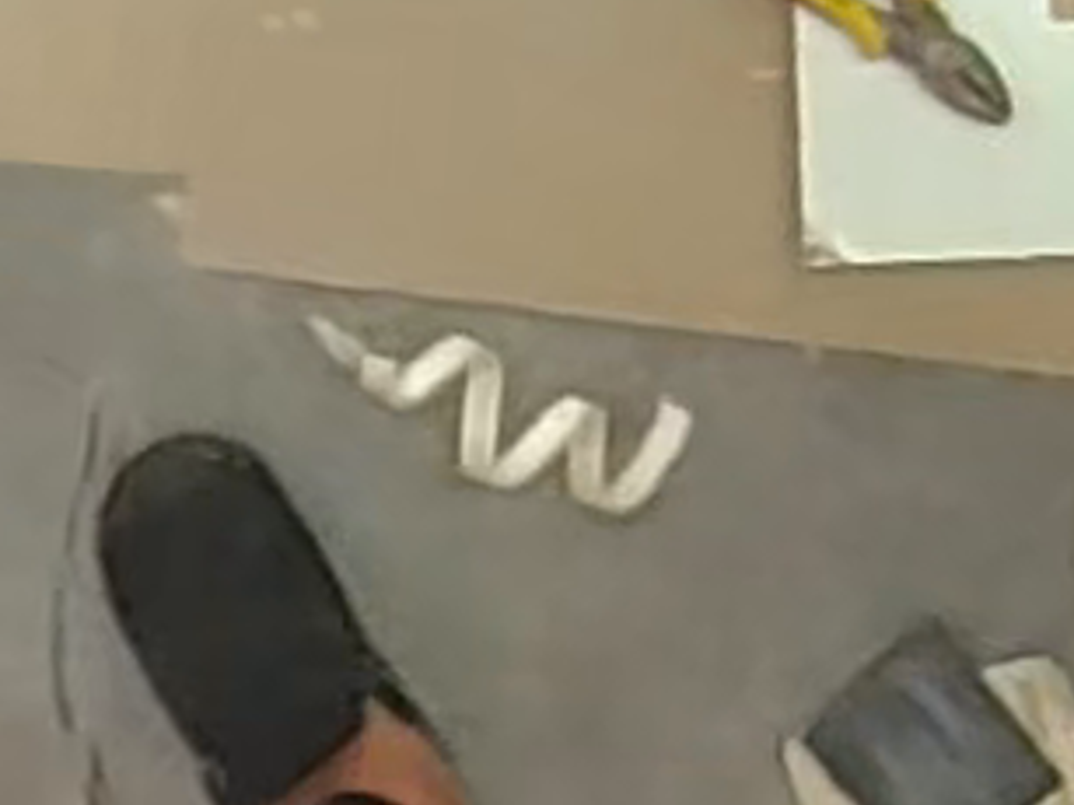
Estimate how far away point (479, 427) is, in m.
1.353
